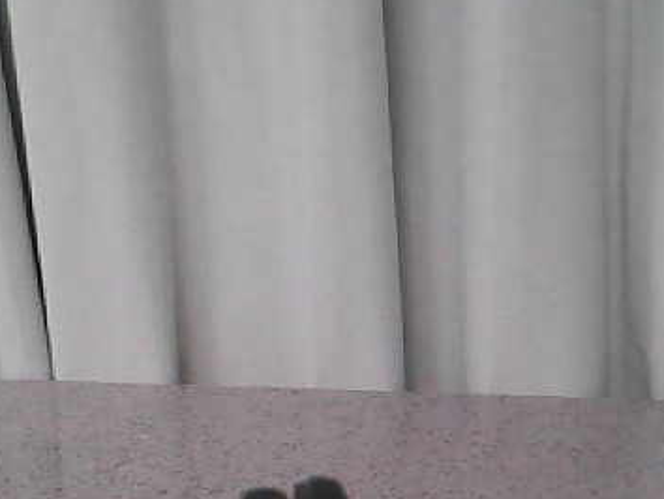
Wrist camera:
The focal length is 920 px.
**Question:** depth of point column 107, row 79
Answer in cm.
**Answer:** 61.9 centimetres

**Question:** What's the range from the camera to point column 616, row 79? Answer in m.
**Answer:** 0.602 metres

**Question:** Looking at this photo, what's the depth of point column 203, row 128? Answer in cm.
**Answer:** 64.4 centimetres

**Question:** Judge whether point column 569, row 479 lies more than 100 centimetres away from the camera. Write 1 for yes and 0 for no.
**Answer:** 0

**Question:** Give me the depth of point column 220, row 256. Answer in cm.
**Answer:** 65.9 centimetres

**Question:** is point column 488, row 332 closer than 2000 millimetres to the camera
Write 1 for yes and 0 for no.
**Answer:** 1

